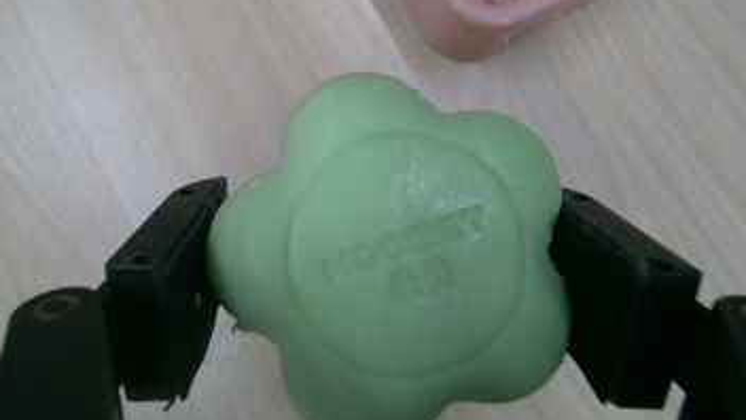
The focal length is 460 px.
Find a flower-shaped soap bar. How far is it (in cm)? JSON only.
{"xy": [382, 266], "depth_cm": 6.7}
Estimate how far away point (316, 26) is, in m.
0.182
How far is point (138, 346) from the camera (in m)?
0.068
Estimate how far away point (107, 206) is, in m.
0.176
